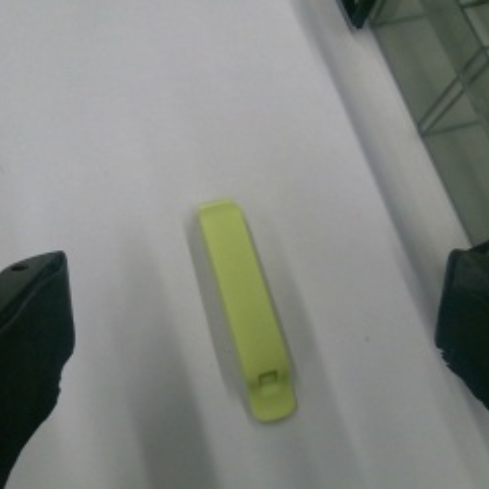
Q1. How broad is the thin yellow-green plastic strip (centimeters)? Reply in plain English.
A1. It measures about 1.3cm.

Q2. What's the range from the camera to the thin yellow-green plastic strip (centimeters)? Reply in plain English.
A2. The camera is 12.8cm from the thin yellow-green plastic strip.

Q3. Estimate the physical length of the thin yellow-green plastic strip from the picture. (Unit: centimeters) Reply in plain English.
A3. Estimated 6.8cm.

